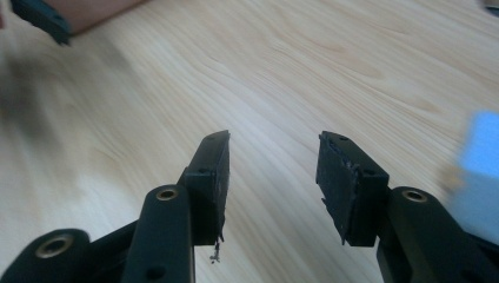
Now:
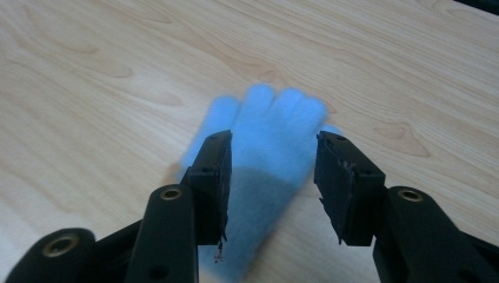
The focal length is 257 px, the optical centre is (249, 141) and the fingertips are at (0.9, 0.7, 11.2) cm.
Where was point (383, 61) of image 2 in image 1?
out of view
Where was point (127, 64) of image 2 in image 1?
[375, 66]
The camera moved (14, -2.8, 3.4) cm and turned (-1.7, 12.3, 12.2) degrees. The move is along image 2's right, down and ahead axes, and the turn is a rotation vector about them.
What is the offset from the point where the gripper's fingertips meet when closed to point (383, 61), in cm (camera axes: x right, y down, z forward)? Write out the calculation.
Match in image 1: out of view, so can't triangulate
Estimated depth ~ 21.0 cm
Right of the camera ~ 11.1 cm
Down from the camera ~ -6.5 cm
From the fingertips = (right, down, depth) - fingertips = (11.1, -6.5, 21.0) - (0.9, 0.7, 11.2) = (10.2, -7.2, 9.8) cm
Between the fingers? no
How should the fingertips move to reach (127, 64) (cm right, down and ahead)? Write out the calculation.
Match in image 1: (375, 66)
Lens distortion: small
With the camera's turn undone = (375, 66) rotated by (1.7, -12.3, -12.2) degrees = (296, 45)
Shift in x = 296 - 127 = 169 px
Pixels from centre = 296 - 249 = 47 px
Depth = (focal length * move right - pixels from centre * move ahead) / shift = (257 * 14 - 47 * 3.4) / 169 = (3598 - 159.8) / 169 = 3438.2 / 169 = 20.3 cm
Right of the camera = (x - centre x) * depth / focal length = (127 - 249) * 20.3 / 257 = -9.6 cm
Down from the camera = (y - centre y) * depth / focal length = (64 - 141) * 20.3 / 257 = -6.1 cm
From the fingertips = (right, down, depth) - fingertips = (-9.6, -6.1, 20.3) - (0.9, 0.7, 11.2) = (-10.5, -6.8, 9.1) cm
Between the fingers? no
